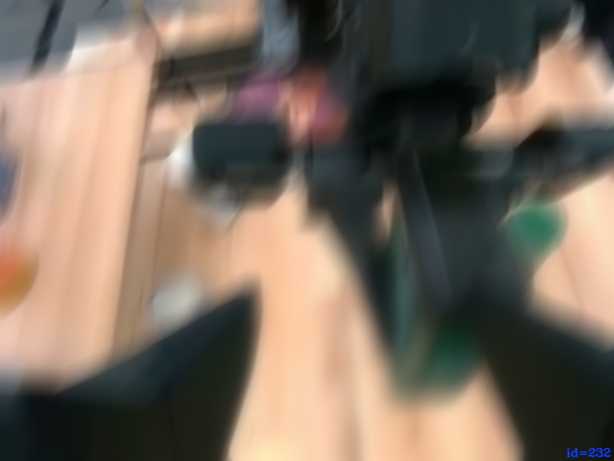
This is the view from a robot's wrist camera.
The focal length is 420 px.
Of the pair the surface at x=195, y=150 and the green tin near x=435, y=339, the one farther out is the surface at x=195, y=150.
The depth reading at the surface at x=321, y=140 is 0.171 m.
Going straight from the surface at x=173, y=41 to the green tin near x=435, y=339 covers 0.671 m.
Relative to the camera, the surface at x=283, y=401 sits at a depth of 0.397 m.
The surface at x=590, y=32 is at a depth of 0.526 m.
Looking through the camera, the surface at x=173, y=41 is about 0.653 m away.
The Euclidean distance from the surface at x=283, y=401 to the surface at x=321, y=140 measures 0.303 m.
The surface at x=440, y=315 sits 0.111 m from the camera.
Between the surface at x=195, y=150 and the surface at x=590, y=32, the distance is 0.600 m.
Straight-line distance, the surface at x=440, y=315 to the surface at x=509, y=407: 0.031 m.
